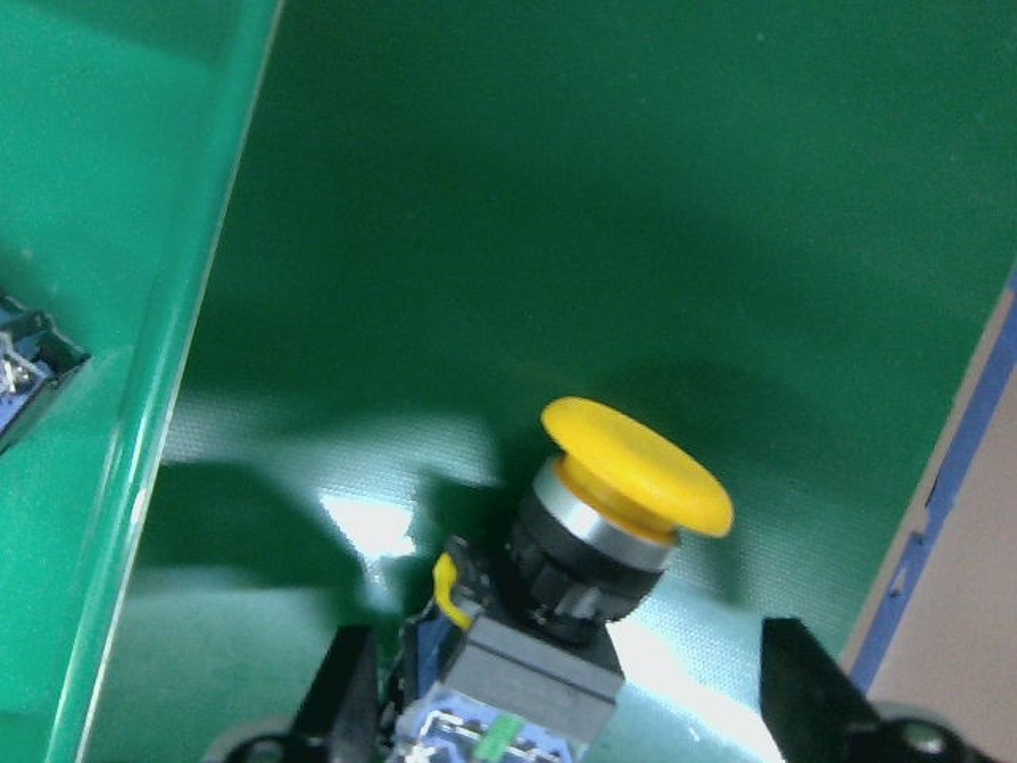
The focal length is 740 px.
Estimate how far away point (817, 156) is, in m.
0.139
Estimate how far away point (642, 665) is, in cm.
15.7
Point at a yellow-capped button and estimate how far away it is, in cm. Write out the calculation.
Position in the image: (630, 472)
Endpoints: (542, 419), (725, 535)
Span in pixels = √((725 - 542)² + (535 - 419)²) = 217 px
Actual span ≈ 3.8 cm
Distance from the camera = focal length × actual span / span in pixels = 740 × 3.8 / 217 = 13.0 cm
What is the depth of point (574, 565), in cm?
13.1
